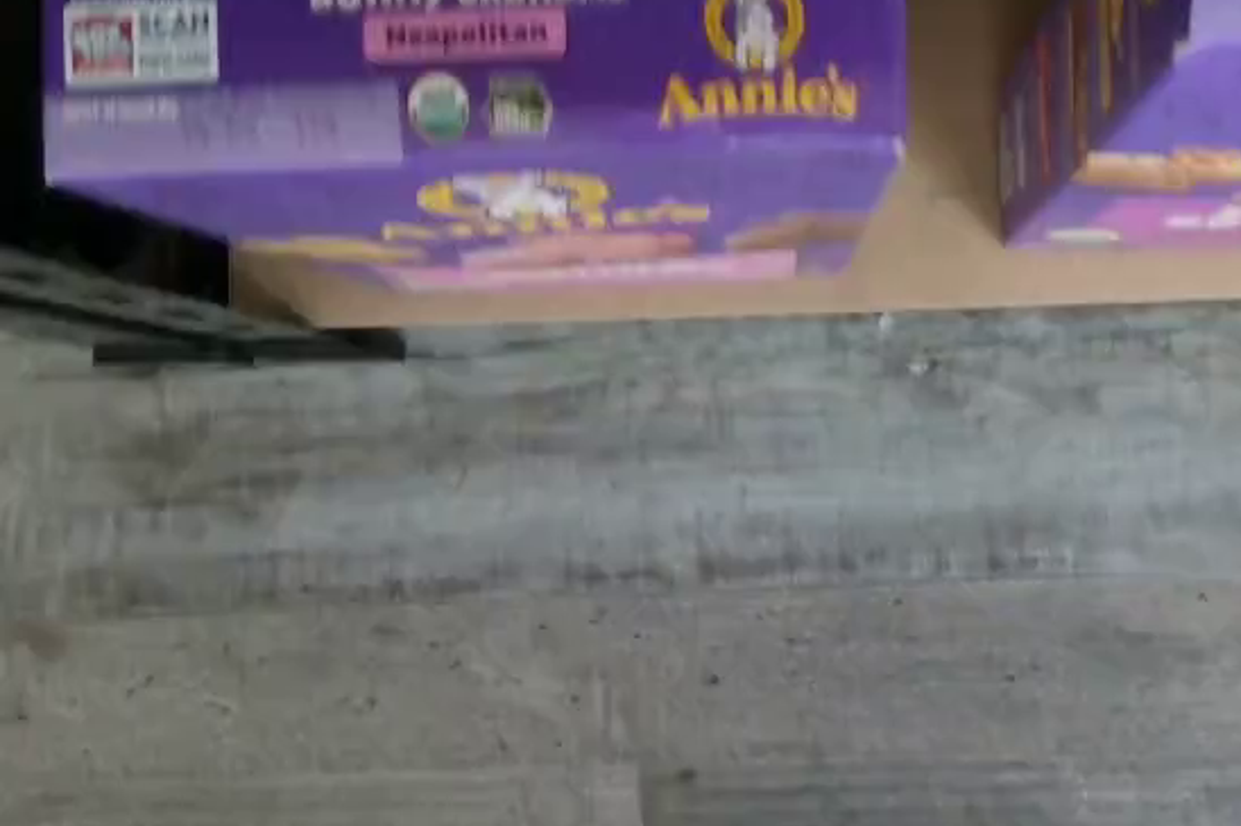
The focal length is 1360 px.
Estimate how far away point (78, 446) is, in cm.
49.3
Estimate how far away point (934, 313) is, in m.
0.481
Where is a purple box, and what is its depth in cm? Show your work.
Location: (626, 80)
Edges: (49, 96), (902, 71)
Apparent size = sqrt((902 - 49)^2 + (96 - 71)^2) = 853 px
True size: about 13.4 cm
Distance = focal length * true size / apparent size = 1360 * 13.4 / 853 = 21.4 cm
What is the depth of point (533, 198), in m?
0.247
